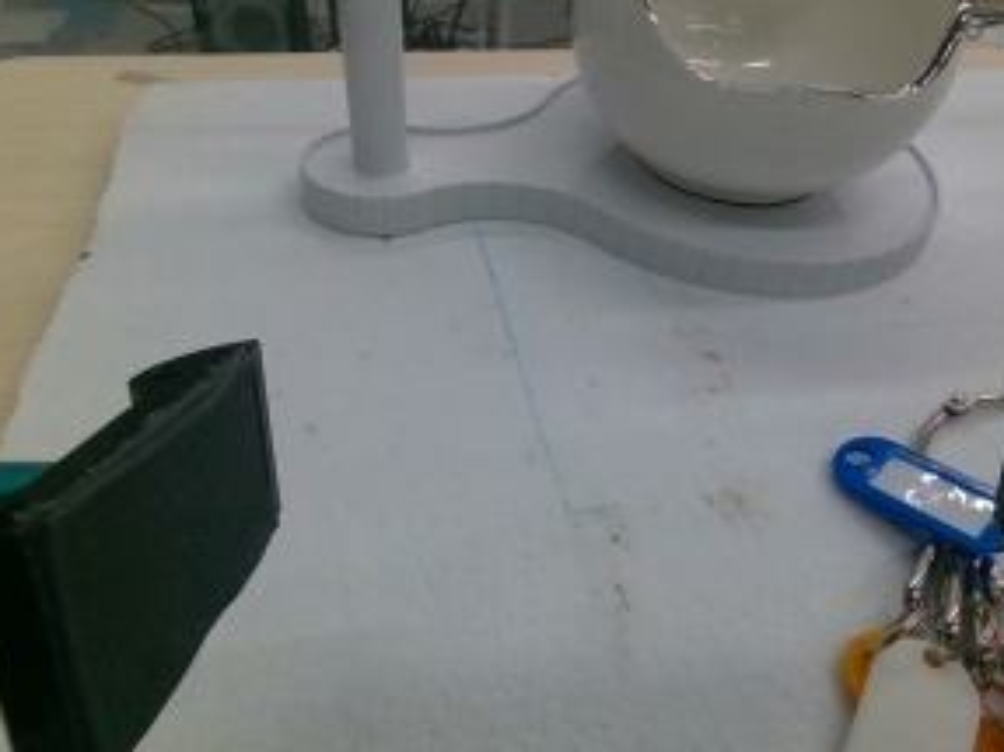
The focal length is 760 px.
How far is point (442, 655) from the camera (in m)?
0.161
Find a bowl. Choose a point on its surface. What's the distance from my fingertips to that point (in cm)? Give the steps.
Where the fingertips would meet: pixel (624, 382), depth: about 11.4 cm
Bowl: pixel (774, 22), depth: about 31.1 cm
Forward = object depth - fingertip depth = 31.1 - 11.4 = 19.7 cm
Right of the fingertips: about 7.9 cm
Down from the fingertips: about -13.5 cm
Straight-line distance = sqrt(forward^2 + right^2 + down^2) = sqrt(19.7^2 + 7.9^2 + (-13.5)^2) = 25.2 cm
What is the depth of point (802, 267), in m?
0.260
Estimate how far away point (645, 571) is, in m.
0.179
